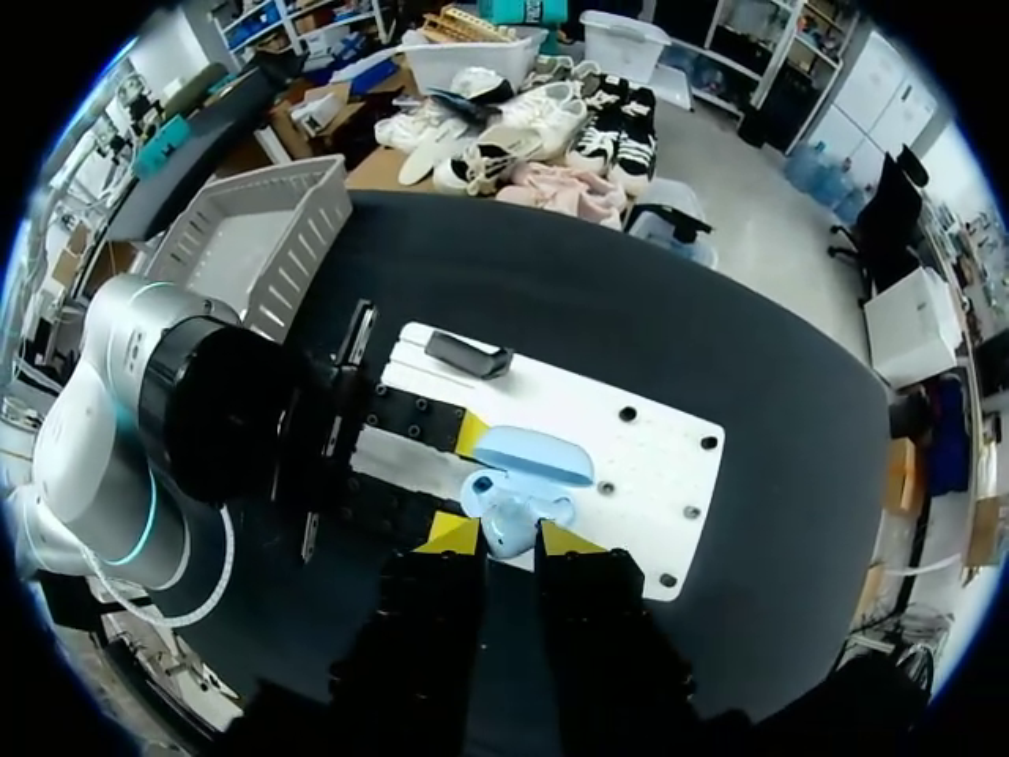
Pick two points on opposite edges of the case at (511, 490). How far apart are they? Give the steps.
Actual size: about 4.6 cm
Opposite edges: (470, 475), (576, 515)
Size in pixels = sqrt((576 - 470)^2 + (515 - 475)^2) = 113 px
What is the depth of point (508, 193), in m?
0.559
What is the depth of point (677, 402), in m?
0.267
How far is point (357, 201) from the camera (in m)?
0.329
